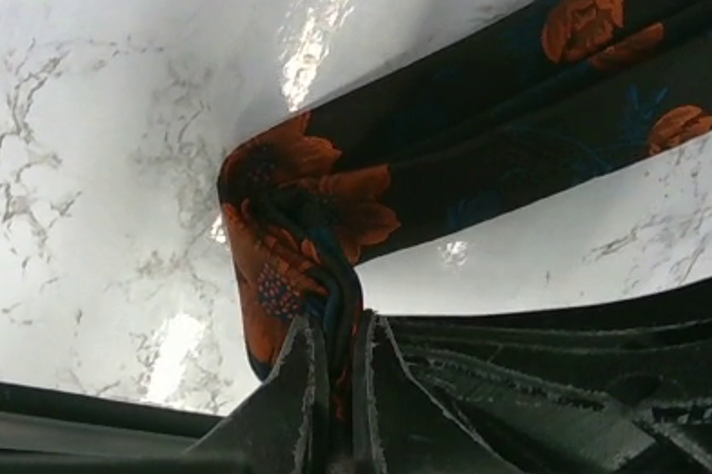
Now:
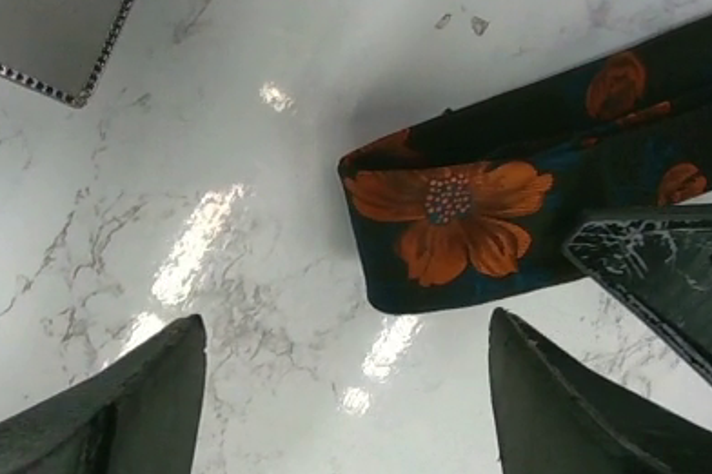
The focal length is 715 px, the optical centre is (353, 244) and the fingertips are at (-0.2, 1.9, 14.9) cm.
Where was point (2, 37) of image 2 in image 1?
out of view
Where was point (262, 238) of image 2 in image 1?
[220, 90]
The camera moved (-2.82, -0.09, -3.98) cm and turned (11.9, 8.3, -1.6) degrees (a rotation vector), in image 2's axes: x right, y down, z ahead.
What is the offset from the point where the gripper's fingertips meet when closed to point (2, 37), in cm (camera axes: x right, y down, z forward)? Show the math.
Match in image 1: out of view, so can't triangulate
Depth: about 13.5 cm
Right of the camera = (x - centre x) * depth / focal length = (2 - 353) * 13.5 / 715 = -6.6 cm
Down from the camera = (y - centre y) * depth / focal length = (37 - 244) * 13.5 / 715 = -3.9 cm
Offset = (right, down, depth) - fingertips = (-6.6, -3.9, 13.5) - (-0.2, 1.9, 14.9) = (-6.4, -5.8, -1.4) cm
Is that point where the fingertips would close? no
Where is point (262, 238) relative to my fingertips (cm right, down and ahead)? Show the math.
Match in image 1: (220, 90)
Lens distortion: small
Corrected for the turn = (220, 90) rotated by (-11.9, -8.3, 1.6) degrees = (116, 233)
Parallax in x = 116 - 262 = -146 px
Pixels from centre = 116 - 353 = -237 px
Depth = (focal length * move right - pixels from centre * move ahead) / parallax = (715 * (-2.82) - (-237) * (-3.98)) / (-146) = (-2016.3 - 943.26) / (-146) = -2959.56 / (-146) = 20.3 cm
Right of the camera = (x - centre x) * depth / focal length = (262 - 353) * 20.3 / 715 = -2.6 cm
Down from the camera = (y - centre y) * depth / focal length = (238 - 244) * 20.3 / 715 = -0.2 cm
Offset = (right, down, depth) - fingertips = (-2.6, -0.2, 20.3) - (-0.2, 1.9, 14.9) = (-2.4, -2.1, 5.4) cm
Is that point where the fingertips would close? no
